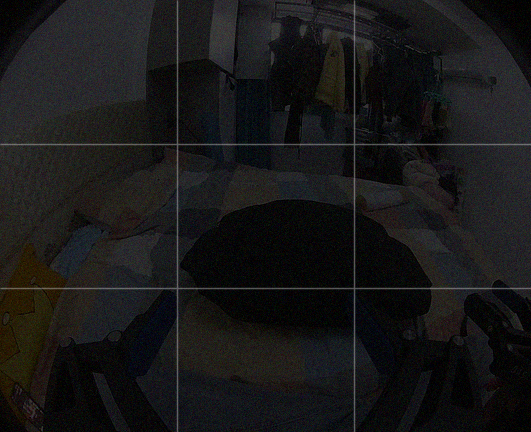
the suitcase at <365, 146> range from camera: 180.3 cm
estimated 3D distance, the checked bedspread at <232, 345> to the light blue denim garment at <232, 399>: 11.0 cm
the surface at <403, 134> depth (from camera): 168.9 cm
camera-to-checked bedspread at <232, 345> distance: 33.6 cm
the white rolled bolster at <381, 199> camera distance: 80.0 cm
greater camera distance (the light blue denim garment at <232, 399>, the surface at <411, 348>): The light blue denim garment at <232, 399>
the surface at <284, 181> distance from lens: 103.8 cm
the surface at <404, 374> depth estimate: 4.3 cm
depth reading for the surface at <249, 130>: 214.9 cm
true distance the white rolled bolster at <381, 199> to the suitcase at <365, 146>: 135.7 cm
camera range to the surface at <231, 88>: 145.9 cm
